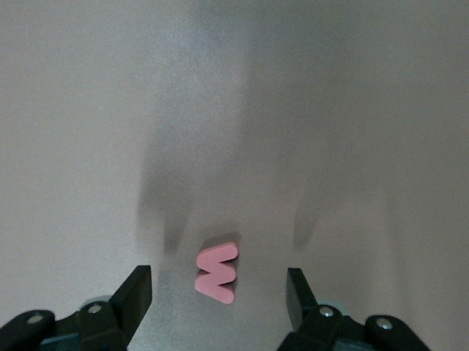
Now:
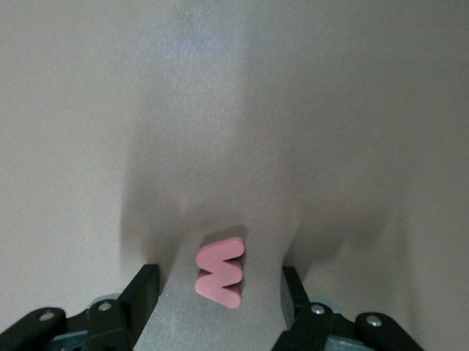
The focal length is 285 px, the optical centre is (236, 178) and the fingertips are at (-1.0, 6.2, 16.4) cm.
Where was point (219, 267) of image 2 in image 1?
[216, 268]
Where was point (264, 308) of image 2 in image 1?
[254, 304]
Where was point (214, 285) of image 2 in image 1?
[211, 283]
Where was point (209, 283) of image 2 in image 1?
[207, 281]
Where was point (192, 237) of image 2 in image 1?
[193, 242]
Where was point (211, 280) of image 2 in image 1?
[209, 279]
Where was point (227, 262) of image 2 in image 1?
[223, 263]
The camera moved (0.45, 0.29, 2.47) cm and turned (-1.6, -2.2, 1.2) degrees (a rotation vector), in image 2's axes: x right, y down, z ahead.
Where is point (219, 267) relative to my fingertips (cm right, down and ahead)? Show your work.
In image 1: (216, 268)
Lens distortion: small
Corrected for the turn = (216, 268) rotated by (1.6, 2.2, -1.2) degrees = (229, 259)
Parallax in x = 229 - 219 = 10 px
Pixels from centre = 229 - 236 = -7 px
Depth = (focal length * move right - pixels from centre * move ahead) / parallax = (285 * 0.45 - (-7) * 2.47) / 10 = (128.25 - (-17.29)) / 10 = 145.54 / 10 = 14.6 cm
Right of the camera = (x - centre x) * depth / focal length = (219 - 236) * 14.6 / 285 = -0.9 cm
Down from the camera = (y - centre y) * depth / focal length = (267 - 178) * 14.6 / 285 = 4.6 cm
Offset = (right, down, depth) - fingertips = (-0.9, 4.6, 14.6) - (-1.0, 6.2, 16.4) = (0.1, -1.6, -1.8) cm
Between the fingers? no
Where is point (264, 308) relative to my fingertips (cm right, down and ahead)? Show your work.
In image 1: (254, 304)
Lens distortion: small
Corrected for the turn = (254, 304) rotated by (1.6, 2.2, -1.2) degrees = (267, 294)
Parallax in y = 294 - 308 = -14 px
Pixels from centre = 294 - 178 = 116 px
Depth = (focal length * move down - pixels from centre * move ahead) / parallax = (285 * 0.29 - 116 * 2.47) / (-14) = (82.65 - 286.52) / (-14) = -203.87 / (-14) = 14.6 cm
Right of the camera = (x - centre x) * depth / focal length = (264 - 236) * 14.6 / 285 = 1.4 cm
Down from the camera = (y - centre y) * depth / focal length = (308 - 178) * 14.6 / 285 = 6.7 cm
Offset = (right, down, depth) - fingertips = (1.4, 6.7, 14.6) - (-1.0, 6.2, 16.4) = (2.4, 0.5, -1.8) cm
Between the fingers? maybe
